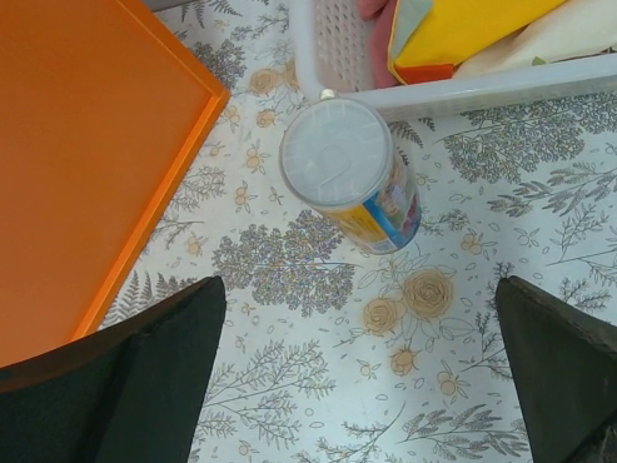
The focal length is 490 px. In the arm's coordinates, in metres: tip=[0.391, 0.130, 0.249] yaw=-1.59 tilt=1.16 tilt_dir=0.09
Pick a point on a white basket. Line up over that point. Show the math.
White basket: at (329, 33)
Where the gripper would land: (439, 334)
Error right in the picture: about -0.065 m
Error up in the picture: about 0.220 m
Picture right, in the arm's axes = (cos(yaw), sin(yaw)) = (cos(-1.59), sin(-1.59)) = (-0.019, -1.000)
Picture up, in the arm's axes = (-sin(yaw), cos(yaw)) = (1.000, -0.019)
Move = error right * picture right + error up * picture up = -0.065 * (-0.019, -1.000) + 0.220 * (1.000, -0.019) = (0.221, 0.061) m
Target = tip + move = (0.391, 0.130) + (0.221, 0.061) = (0.612, 0.191) m
Length of the move = sqrt(0.221^2 + 0.061^2) = 0.229 m
Lined up already (within 0.02 m)? 0.229 >= 0.02, so no
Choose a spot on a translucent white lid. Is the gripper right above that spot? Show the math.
Translucent white lid: at (336, 158)
Where the gripper would land: (439, 334)
Error right in the picture: about -0.039 m
Error up in the picture: about 0.086 m
Picture right, in the arm's axes = (cos(yaw), sin(yaw)) = (cos(-1.59), sin(-1.59)) = (-0.019, -1.000)
Picture up, in the arm's axes = (-sin(yaw), cos(yaw)) = (1.000, -0.019)
Move = error right * picture right + error up * picture up = -0.039 * (-0.019, -1.000) + 0.086 * (1.000, -0.019) = (0.087, 0.037) m
Target = tip + move = (0.391, 0.130) + (0.087, 0.037) = (0.478, 0.167) m
Length of the move = sqrt(0.087^2 + 0.037^2) = 0.095 m
Lined up (within 0.02 m)? 0.095 >= 0.02, so no
